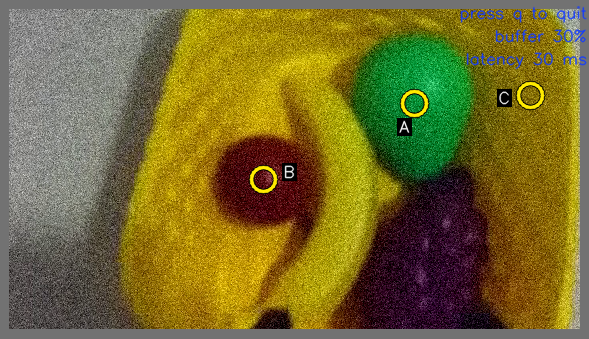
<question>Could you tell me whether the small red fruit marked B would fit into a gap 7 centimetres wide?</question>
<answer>yes</answer>
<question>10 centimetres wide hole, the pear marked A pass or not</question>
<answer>yes</answer>
